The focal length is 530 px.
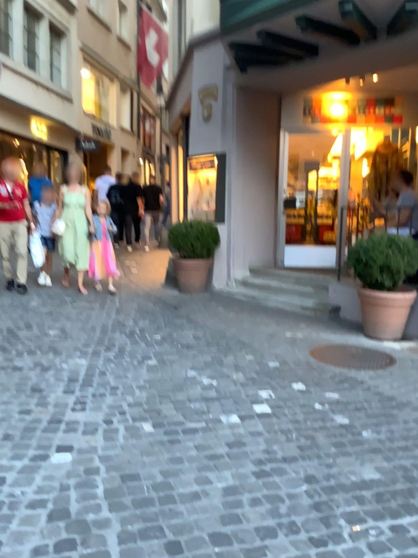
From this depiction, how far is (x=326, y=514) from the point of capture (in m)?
2.21

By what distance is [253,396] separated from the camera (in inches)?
138

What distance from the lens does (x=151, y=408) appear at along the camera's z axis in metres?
3.28

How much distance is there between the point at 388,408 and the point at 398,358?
3.94 feet

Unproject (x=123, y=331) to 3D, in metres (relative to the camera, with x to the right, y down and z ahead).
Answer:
(-0.77, 0.47, 4.78)

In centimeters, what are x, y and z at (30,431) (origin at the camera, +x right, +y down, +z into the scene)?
(-97, 83, 290)

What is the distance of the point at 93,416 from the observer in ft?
10.3

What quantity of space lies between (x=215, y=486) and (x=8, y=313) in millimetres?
3243

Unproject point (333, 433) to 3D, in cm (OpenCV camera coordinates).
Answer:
(71, 88, 299)

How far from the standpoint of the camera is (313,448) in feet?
9.18

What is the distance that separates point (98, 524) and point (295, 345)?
2.84 m

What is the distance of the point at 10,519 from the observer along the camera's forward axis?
209 cm

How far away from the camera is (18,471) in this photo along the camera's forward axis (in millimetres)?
2459

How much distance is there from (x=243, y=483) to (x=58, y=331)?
270 cm

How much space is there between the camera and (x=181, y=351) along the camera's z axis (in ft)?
14.4

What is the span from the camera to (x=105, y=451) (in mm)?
2686
